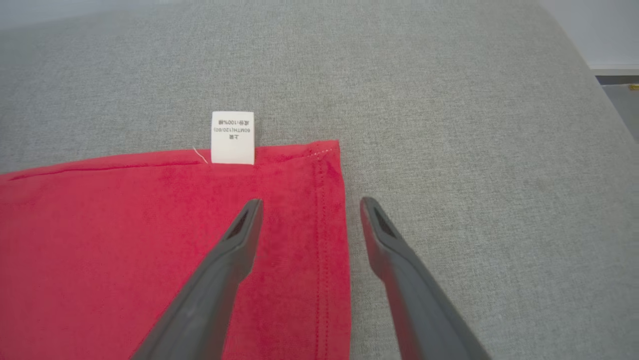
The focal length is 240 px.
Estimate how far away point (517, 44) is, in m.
0.22
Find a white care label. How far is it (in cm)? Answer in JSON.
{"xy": [233, 123], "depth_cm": 15.4}
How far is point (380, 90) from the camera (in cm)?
18.9
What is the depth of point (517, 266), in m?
0.15
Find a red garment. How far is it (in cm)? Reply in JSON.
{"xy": [116, 220], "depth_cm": 15.3}
